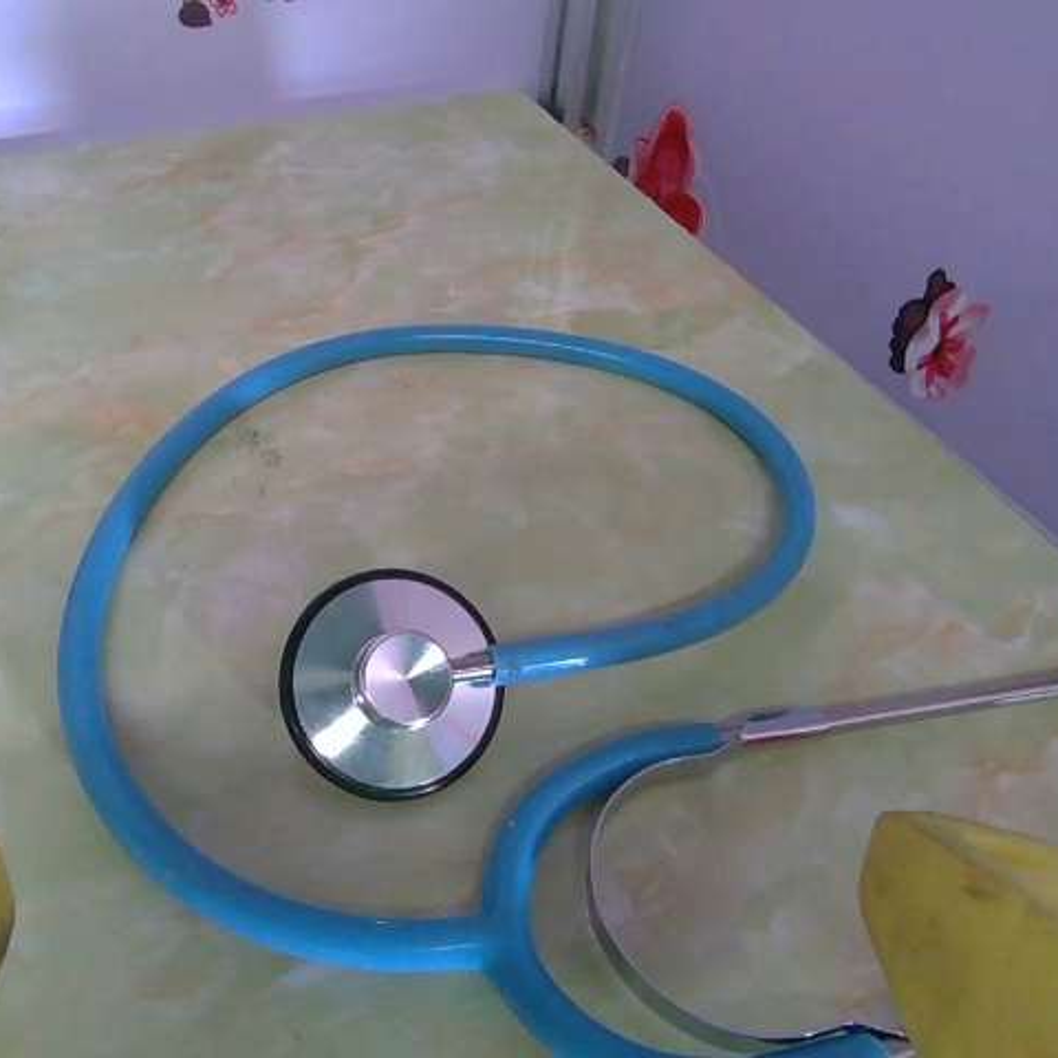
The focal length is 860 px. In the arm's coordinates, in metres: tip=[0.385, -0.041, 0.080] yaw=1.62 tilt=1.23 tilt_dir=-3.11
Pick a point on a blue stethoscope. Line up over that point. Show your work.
Blue stethoscope: pixel (435, 662)
Where the gripper would land: (428, 1046)
Offset right in the image ~ 0.003 m
Offset up in the image ~ 0.060 m
Image right, in the arm's axes = (cos(yaw), sin(yaw)) = (cos(1.62), sin(1.62)) = (-0.049, 0.999)
Image up, in the arm's axes = (-sin(yaw), cos(yaw)) = (-0.999, -0.049)
Move = offset right * image right + offset up * image up = 0.003 * (-0.049, 0.999) + 0.060 * (-0.999, -0.049) = (-0.060, 0.000) m
Goal = tip + move = (0.385, -0.041) + (-0.060, 0.000) = (0.325, -0.041) m
Distance to move = sqrt((-0.060)**2 + 0.000**2) = 0.060 m
Lined up already (within 0.02 m)? 0.060 >= 0.02, so no
